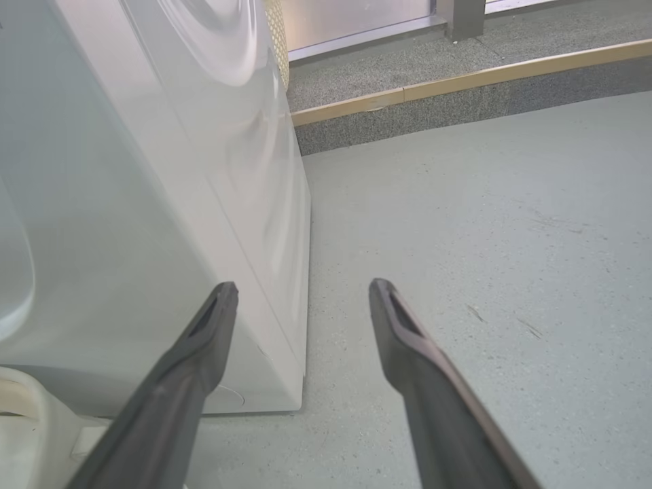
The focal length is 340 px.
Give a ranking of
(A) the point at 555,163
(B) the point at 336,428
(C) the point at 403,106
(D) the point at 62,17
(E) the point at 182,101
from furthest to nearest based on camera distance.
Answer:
1. (C) the point at 403,106
2. (A) the point at 555,163
3. (B) the point at 336,428
4. (E) the point at 182,101
5. (D) the point at 62,17

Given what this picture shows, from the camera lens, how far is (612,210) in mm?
567

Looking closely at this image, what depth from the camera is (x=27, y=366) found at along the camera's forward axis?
0.31 meters

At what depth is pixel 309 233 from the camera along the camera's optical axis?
0.65m

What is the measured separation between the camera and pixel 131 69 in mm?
156

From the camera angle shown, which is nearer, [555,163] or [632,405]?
[632,405]

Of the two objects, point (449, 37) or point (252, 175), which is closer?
point (252, 175)

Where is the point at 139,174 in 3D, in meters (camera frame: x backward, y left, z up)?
(-0.160, 0.093, 0.035)

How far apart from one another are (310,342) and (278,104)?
367 millimetres

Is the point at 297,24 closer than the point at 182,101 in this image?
No

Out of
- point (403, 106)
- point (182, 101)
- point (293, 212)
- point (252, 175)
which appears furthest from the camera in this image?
point (403, 106)

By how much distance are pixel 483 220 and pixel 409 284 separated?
190 mm

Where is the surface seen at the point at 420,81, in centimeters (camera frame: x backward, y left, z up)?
(-79.4, -22.0, 38.0)

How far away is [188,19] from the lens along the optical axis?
230mm

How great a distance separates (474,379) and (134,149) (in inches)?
17.15

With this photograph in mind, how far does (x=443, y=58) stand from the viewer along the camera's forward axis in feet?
2.78

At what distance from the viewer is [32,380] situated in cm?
28.6

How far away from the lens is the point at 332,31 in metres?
0.96

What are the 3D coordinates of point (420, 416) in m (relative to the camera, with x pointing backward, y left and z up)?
(-0.073, -0.020, -0.037)

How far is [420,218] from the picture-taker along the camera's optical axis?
639 mm

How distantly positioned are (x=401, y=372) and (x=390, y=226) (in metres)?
0.57

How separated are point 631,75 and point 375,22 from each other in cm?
63.6

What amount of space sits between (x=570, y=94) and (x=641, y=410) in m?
0.72
